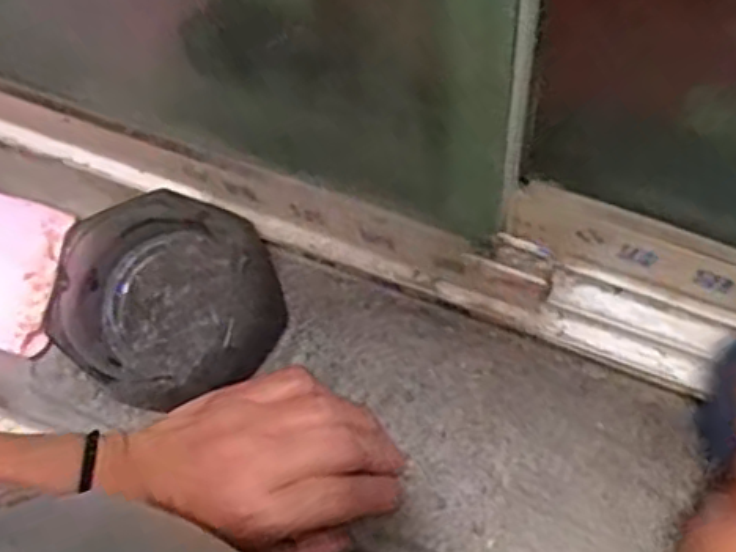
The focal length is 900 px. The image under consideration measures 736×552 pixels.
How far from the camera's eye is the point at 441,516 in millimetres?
452

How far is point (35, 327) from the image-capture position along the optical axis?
1.643 feet

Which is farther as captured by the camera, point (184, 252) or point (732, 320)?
point (184, 252)

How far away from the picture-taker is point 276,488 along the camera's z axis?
418mm

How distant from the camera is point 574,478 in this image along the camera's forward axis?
17.58 inches

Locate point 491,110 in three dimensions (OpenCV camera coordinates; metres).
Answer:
(0.043, -0.057, 0.312)

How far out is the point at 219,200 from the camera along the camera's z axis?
0.500m

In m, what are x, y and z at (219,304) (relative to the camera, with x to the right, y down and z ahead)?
(-0.079, 0.015, 0.490)

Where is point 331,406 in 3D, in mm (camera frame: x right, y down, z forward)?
(-17, 63, 435)

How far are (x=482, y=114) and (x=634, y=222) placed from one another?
5.55 inches

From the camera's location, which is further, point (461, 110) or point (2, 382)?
point (2, 382)

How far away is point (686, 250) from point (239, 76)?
220 millimetres

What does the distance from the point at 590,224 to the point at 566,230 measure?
0.014 meters

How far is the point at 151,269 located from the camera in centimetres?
49.2

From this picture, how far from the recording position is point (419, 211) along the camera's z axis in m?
0.416

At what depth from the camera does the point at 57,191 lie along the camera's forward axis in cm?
52.8

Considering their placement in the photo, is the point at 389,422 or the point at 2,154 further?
the point at 2,154

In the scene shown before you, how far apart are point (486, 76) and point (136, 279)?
0.262m

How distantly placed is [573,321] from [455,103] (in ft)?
0.629

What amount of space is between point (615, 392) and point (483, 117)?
0.672ft

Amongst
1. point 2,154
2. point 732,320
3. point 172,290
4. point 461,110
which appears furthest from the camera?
point 2,154

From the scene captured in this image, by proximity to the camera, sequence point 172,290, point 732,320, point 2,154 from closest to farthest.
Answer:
point 732,320 → point 172,290 → point 2,154

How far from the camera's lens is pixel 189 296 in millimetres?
488
